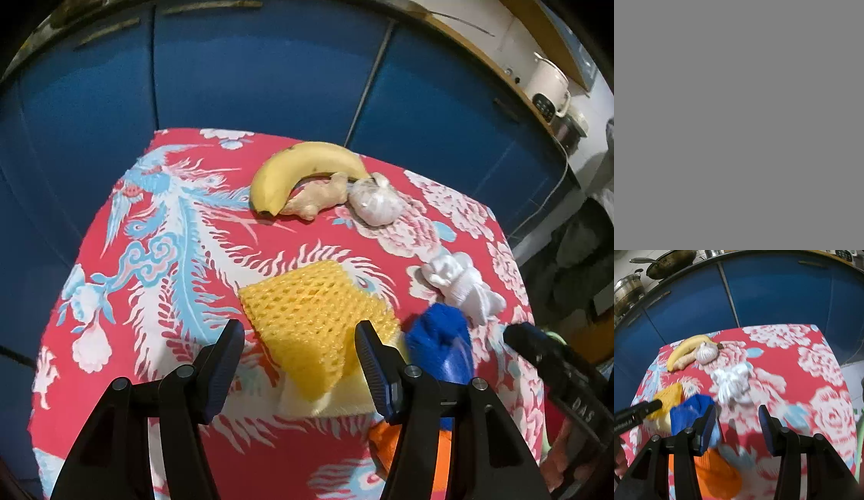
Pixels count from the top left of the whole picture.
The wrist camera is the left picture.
How far is the banana at pixel (303, 169) from me, looking through this camera? Reply in plain English.
Seen from the camera, the banana at pixel (303, 169) lies at a depth of 21.8 cm.
Do you know how wide the ginger root at pixel (319, 196) is? Reply in plain English.
To grasp the ginger root at pixel (319, 196), the gripper must open about 2.8 cm.
Which has the larger depth value, the garlic bulb at pixel (376, 200) or the red flowered tablecloth at pixel (161, 308)? Reply in plain English.
Measured from the camera, the farther of the garlic bulb at pixel (376, 200) and the red flowered tablecloth at pixel (161, 308) is the garlic bulb.
